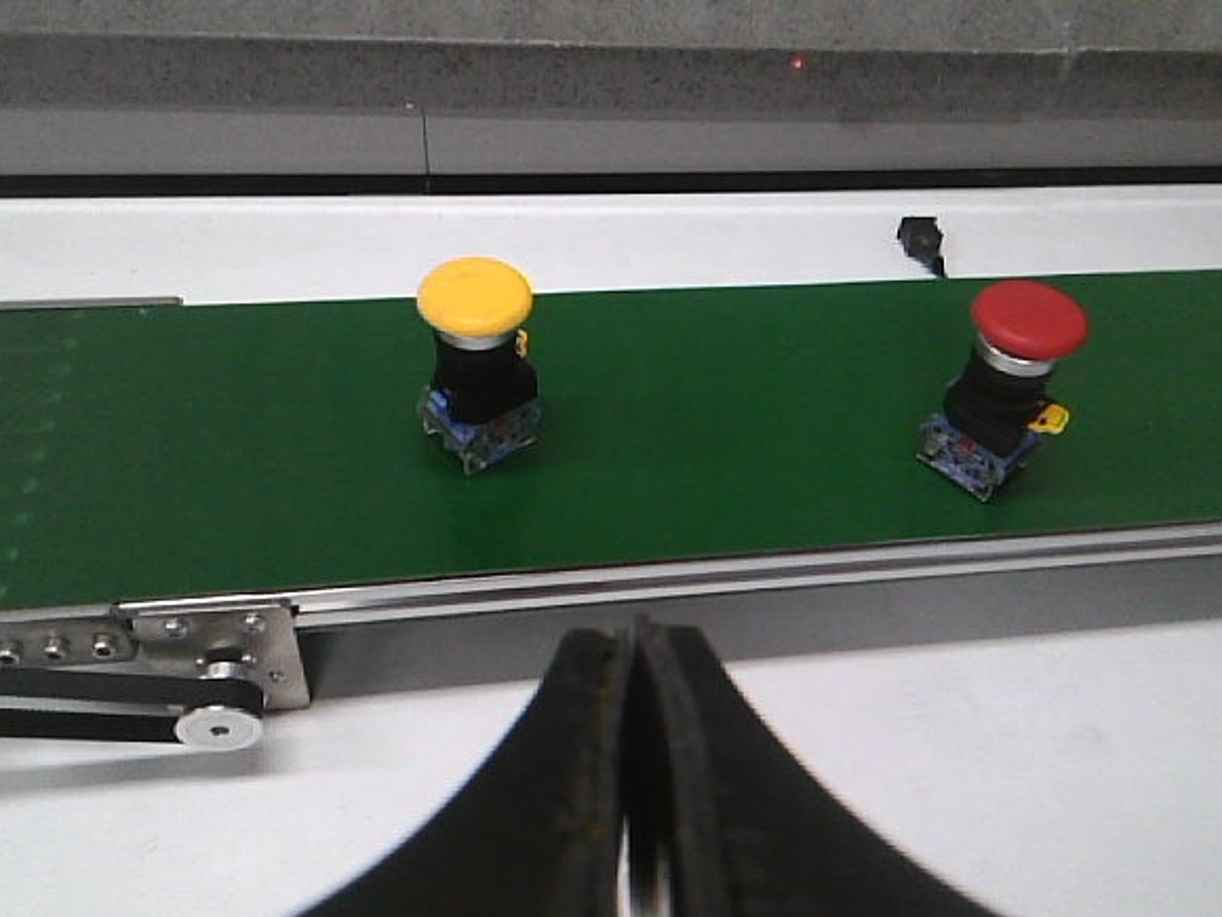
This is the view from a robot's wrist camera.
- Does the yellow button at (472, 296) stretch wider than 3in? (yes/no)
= No.
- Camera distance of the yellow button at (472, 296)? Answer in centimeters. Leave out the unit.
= 33.9
